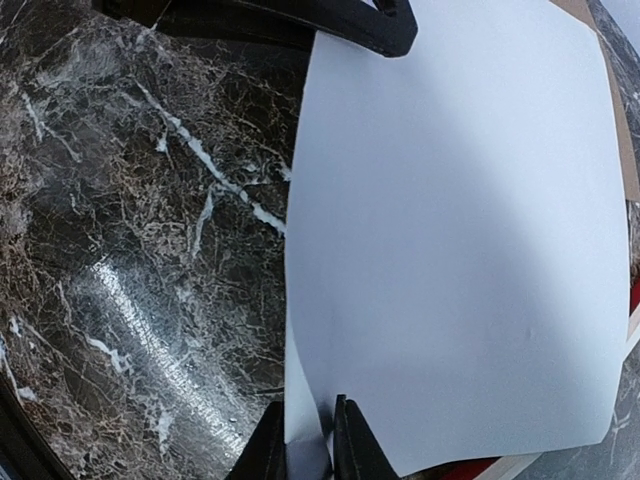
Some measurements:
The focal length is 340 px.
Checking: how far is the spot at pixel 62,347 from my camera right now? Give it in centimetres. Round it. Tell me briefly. The depth of the spot at pixel 62,347 is 15 cm.
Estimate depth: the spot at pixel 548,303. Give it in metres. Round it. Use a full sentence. Looking through the camera, the spot at pixel 548,303 is about 0.19 m away.
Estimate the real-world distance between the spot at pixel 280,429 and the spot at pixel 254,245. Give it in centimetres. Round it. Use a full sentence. As the crow flies, the spot at pixel 280,429 to the spot at pixel 254,245 is 11 cm.
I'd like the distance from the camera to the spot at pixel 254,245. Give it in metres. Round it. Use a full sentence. From the viewpoint of this photo, the spot at pixel 254,245 is 0.17 m away.
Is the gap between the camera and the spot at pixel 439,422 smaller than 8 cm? No
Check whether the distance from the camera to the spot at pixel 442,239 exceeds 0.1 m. Yes
